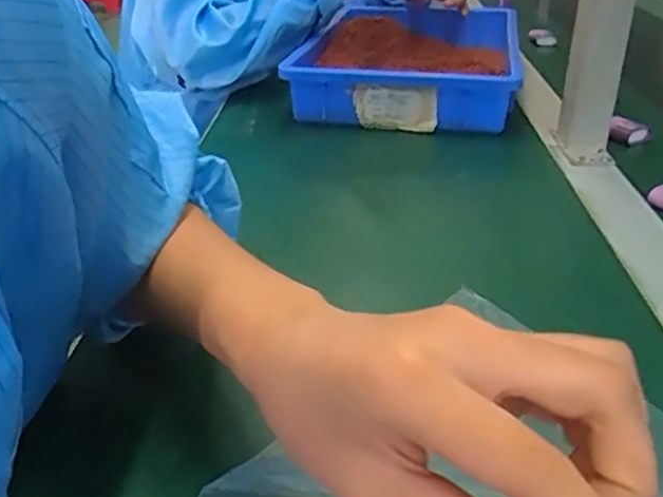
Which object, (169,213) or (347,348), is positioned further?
(169,213)

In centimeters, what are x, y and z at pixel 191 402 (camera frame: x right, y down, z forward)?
(-7.2, 7.9, 35.2)

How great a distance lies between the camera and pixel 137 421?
0.344 m

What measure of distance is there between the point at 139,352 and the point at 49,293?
137 millimetres

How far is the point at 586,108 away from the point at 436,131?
0.592 feet

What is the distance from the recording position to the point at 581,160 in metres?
0.641

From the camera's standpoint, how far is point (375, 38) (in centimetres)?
96.6

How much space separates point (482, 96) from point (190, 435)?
47.5cm

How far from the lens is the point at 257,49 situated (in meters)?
0.799

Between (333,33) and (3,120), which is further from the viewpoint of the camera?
(333,33)

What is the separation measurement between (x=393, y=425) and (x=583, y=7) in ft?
1.859

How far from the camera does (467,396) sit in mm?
188

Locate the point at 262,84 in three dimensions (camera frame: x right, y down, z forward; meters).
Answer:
(-0.080, -0.190, 0.781)

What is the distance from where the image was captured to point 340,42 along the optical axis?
0.937 m

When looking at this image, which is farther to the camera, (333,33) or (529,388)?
(333,33)

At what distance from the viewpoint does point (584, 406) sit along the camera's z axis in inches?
7.15

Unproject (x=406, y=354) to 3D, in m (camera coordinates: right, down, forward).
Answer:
(0.021, 0.029, 0.190)

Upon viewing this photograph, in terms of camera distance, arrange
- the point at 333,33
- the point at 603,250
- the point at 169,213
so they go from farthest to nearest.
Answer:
the point at 333,33 → the point at 603,250 → the point at 169,213

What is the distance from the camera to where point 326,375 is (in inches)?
8.24

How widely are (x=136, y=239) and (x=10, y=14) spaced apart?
0.447ft

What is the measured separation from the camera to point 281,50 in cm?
80.7

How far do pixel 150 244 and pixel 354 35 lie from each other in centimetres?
70.5

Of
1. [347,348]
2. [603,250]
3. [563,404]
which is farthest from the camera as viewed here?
[603,250]
